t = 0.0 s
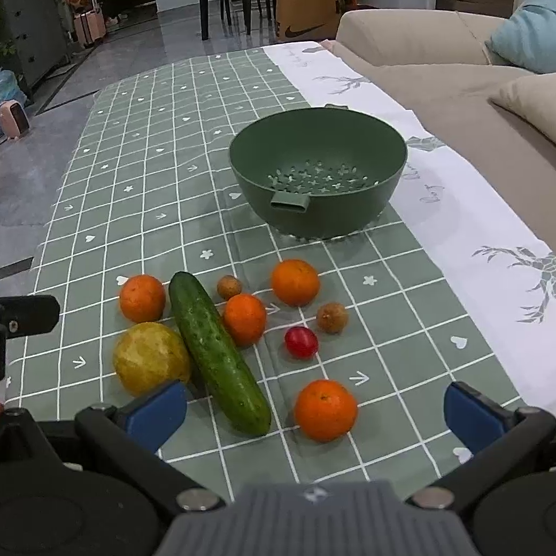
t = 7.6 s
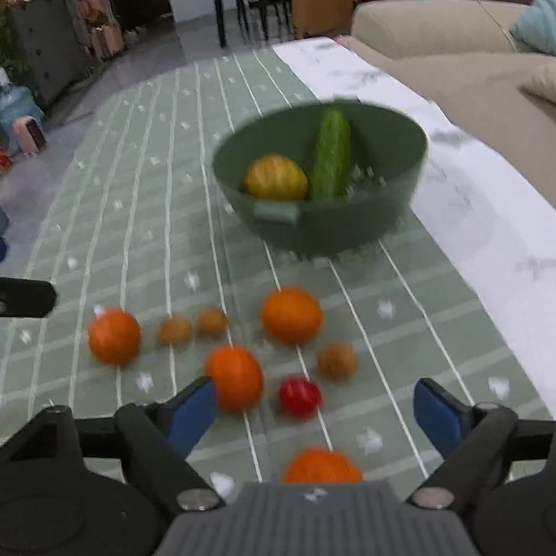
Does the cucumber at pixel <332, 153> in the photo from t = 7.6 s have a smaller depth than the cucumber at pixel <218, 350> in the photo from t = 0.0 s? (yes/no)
No.
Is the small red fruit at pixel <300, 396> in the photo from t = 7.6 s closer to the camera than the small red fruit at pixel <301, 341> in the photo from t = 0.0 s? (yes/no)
Yes.
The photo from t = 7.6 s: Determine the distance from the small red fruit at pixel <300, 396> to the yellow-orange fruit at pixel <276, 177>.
0.20 m.
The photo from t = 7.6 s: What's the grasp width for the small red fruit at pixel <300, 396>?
0.03 m.
